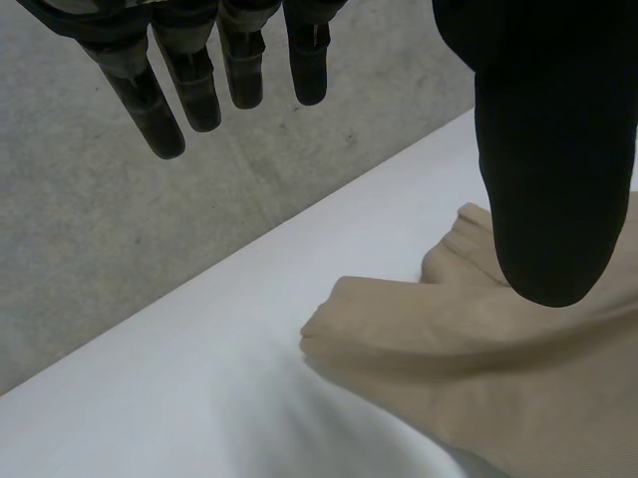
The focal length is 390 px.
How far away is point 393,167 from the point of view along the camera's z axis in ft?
2.41

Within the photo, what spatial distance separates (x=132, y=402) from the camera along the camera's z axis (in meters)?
0.42

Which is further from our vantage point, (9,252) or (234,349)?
(9,252)

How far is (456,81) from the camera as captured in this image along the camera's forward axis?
84.5cm

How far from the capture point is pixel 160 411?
38.8cm

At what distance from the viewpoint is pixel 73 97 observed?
54.4cm

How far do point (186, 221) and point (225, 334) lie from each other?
0.25 m

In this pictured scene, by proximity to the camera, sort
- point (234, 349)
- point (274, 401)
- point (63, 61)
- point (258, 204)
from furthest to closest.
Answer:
point (258, 204), point (63, 61), point (234, 349), point (274, 401)

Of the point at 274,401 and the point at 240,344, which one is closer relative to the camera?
the point at 274,401

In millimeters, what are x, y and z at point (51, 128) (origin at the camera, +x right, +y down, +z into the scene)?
(-374, -158, 540)

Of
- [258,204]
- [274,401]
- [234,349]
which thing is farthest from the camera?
[258,204]

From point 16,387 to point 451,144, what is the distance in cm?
80.7

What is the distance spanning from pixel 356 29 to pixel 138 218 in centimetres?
51.2

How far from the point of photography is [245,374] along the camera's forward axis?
1.263 feet

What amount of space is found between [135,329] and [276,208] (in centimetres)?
30.6

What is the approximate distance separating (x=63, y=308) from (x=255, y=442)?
447mm

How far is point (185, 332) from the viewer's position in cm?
51.4

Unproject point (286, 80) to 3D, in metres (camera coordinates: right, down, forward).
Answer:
(-0.058, -0.282, 0.676)

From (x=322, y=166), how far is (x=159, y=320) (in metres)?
0.39

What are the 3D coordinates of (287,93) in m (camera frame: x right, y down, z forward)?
(-0.057, -0.261, 0.682)

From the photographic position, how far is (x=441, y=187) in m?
0.57

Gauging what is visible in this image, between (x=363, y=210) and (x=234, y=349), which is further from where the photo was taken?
(x=363, y=210)

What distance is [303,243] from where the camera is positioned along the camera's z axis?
0.61m
